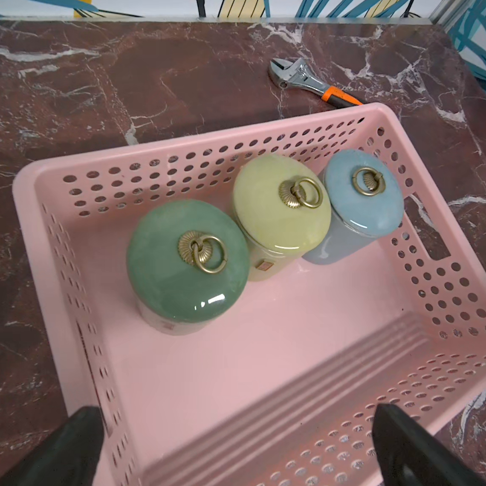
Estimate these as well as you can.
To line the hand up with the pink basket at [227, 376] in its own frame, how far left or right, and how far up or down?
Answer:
In the gripper frame, pointing the fingers straight at the pink basket at [227, 376] calls for a shift of 8 millimeters to the left and 115 millimeters down.
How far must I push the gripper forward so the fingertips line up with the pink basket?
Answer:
Around 117 millimeters to go.
